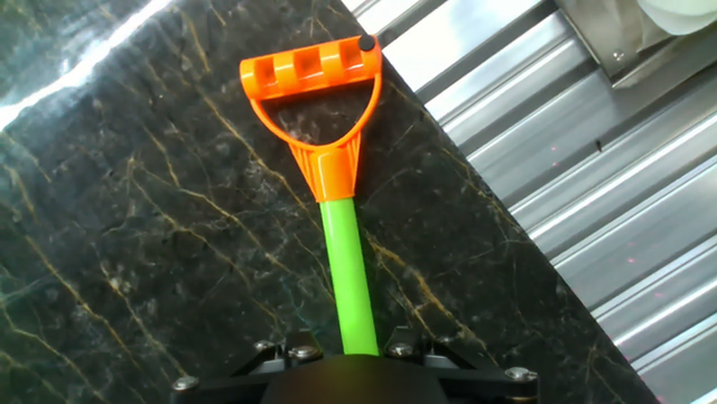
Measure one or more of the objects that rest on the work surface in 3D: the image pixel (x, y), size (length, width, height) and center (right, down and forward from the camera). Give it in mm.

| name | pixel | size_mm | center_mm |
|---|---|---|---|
| orange green toy shovel | [331, 171] | [173, 75, 23] | [-14, 0, 290] |

